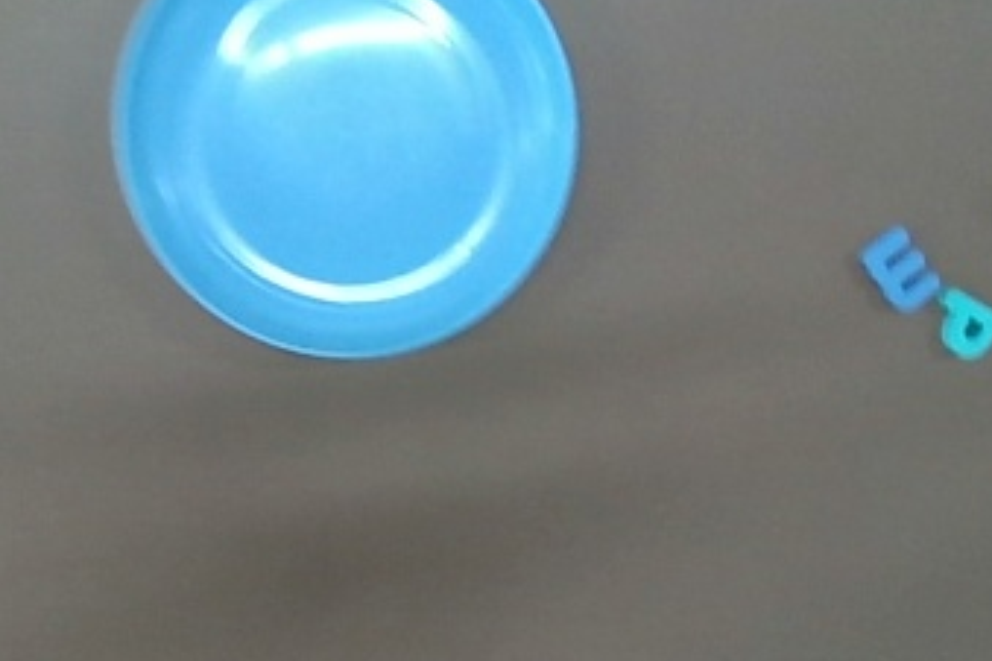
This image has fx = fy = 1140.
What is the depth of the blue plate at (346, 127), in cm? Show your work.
Real span ~ 19.7 cm
Edge pixels: (115, 124), (575, 124)
Span in the image = 575 - 115 = 460 px
Distance = focal length * real span / span in the image = 1140 * 19.7 / 460 = 48.8 cm
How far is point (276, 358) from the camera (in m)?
0.532
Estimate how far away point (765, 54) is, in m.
0.510
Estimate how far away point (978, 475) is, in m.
0.557
